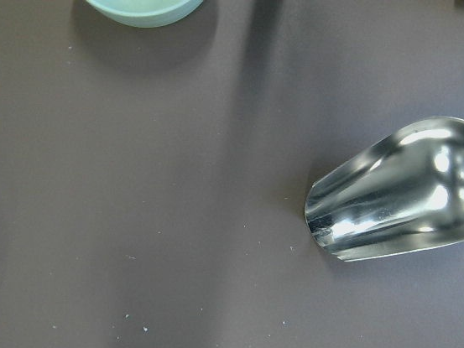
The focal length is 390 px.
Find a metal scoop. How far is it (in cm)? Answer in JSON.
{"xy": [409, 194], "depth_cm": 31.1}
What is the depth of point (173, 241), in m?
0.340
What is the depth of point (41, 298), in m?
0.341
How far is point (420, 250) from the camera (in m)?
0.315
